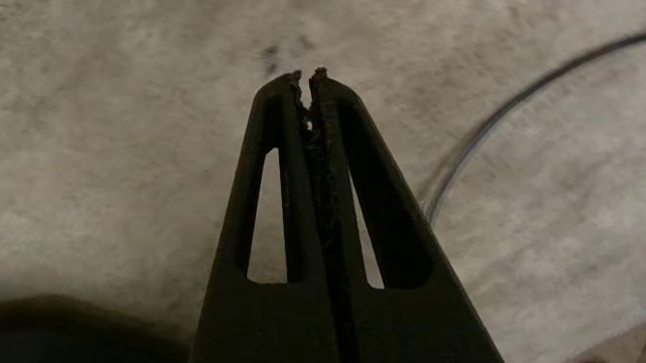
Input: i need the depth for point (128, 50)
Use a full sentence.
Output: Point (128, 50) has a depth from the camera of 345 mm.
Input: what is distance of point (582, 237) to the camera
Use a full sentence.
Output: From the viewpoint of this photo, point (582, 237) is 580 mm away.
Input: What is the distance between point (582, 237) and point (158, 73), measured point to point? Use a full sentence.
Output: The segment joining point (582, 237) and point (158, 73) has a length of 403 mm.
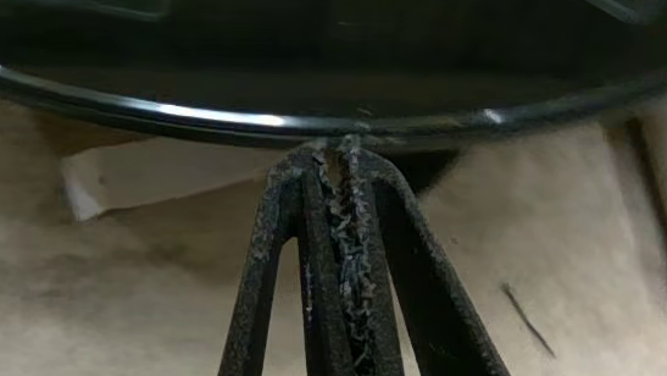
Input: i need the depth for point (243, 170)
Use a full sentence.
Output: Point (243, 170) has a depth from the camera of 841 mm.
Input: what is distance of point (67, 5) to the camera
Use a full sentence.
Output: From the viewpoint of this photo, point (67, 5) is 391 mm away.
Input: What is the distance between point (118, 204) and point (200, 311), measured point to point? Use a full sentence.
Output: The segment joining point (118, 204) and point (200, 311) has a length of 142 mm.
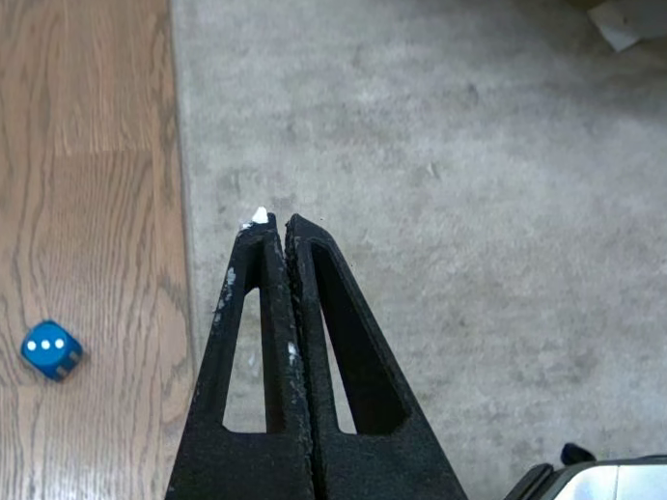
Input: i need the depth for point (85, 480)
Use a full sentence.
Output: Point (85, 480) has a depth from the camera of 613 mm.
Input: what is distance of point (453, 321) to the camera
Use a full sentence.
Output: From the viewpoint of this photo, point (453, 321) is 741 mm away.
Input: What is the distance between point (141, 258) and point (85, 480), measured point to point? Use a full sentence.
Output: The segment joining point (141, 258) and point (85, 480) has a length of 256 mm.
